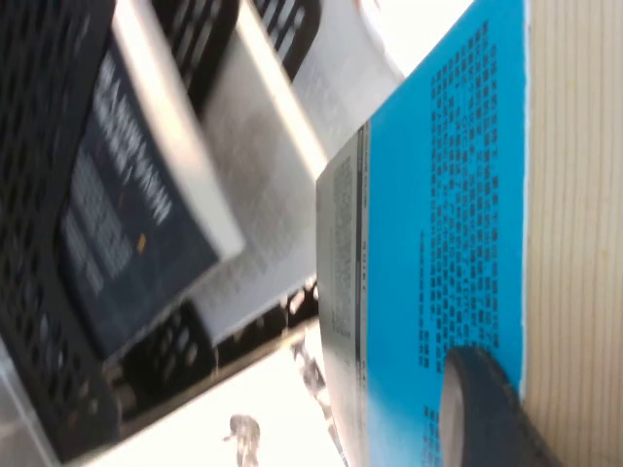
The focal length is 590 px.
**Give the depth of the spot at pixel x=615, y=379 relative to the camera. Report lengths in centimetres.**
The depth is 8.9 centimetres.

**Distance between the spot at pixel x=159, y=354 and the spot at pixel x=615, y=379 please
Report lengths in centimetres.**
They're about 39.3 centimetres apart.

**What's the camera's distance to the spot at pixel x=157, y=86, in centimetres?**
The depth is 29.0 centimetres.

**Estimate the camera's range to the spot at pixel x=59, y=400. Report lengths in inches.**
About 16.3 inches.

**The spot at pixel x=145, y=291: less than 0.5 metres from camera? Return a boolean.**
true

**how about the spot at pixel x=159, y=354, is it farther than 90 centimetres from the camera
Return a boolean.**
false

